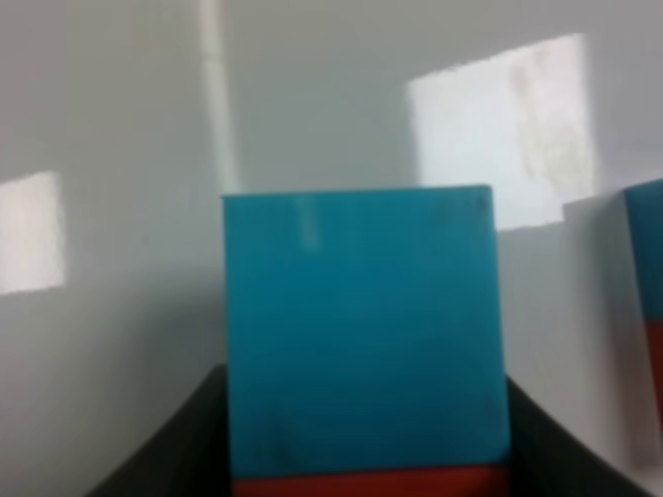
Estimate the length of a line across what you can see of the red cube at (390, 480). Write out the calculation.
Real size ~ 4.4 cm
Edges: (235, 480), (508, 480)
Size in the image = 508 - 235 = 273 px
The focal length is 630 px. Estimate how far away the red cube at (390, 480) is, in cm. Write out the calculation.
Depth = focal length * real size / size in the image = 630 * 4.4 / 273 = 10.2 cm
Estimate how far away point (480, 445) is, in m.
0.103
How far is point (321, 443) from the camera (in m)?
0.102
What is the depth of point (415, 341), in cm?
10.3
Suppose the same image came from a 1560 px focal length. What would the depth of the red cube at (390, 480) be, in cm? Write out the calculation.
Depth = focal length * real size / size in the image = 1560 * 4.4 / 273 = 25.1 cm
